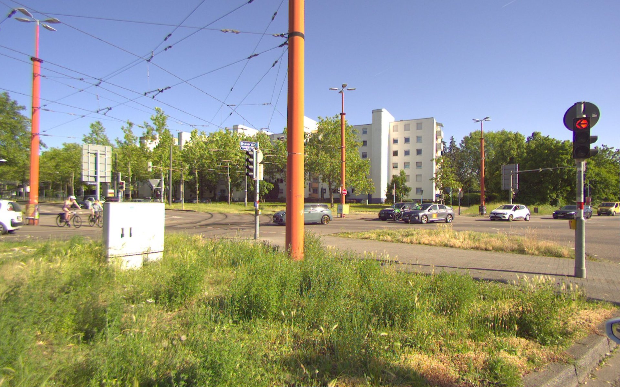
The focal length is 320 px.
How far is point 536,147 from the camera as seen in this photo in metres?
61.1

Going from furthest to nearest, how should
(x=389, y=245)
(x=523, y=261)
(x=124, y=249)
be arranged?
(x=389, y=245)
(x=523, y=261)
(x=124, y=249)

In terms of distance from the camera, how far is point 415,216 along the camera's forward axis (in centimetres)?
2318

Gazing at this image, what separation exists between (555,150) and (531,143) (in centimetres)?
643

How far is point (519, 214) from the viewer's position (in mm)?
28582

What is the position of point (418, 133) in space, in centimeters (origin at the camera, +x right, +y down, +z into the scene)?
(2361, -1339, 7067)

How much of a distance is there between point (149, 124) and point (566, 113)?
48.2 meters

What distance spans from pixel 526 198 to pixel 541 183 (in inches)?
160

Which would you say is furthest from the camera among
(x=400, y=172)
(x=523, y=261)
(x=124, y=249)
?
(x=400, y=172)

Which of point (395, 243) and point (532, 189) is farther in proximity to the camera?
point (532, 189)

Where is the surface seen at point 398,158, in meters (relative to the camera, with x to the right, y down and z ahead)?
(19.73, -8.22, 72.60)

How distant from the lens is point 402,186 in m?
59.2

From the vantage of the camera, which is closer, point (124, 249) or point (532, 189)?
point (124, 249)

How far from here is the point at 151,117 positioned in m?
44.7

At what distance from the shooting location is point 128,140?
50.1 meters

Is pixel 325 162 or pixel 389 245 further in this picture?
pixel 325 162

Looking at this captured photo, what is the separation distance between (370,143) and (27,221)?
2678 inches

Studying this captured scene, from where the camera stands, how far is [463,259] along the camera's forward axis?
8.00 m

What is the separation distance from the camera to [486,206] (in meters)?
52.7

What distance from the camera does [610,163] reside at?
69912 mm

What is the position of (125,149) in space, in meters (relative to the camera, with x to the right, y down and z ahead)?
(-29.84, -7.17, 50.75)

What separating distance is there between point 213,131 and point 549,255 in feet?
198

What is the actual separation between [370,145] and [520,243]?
63.1m
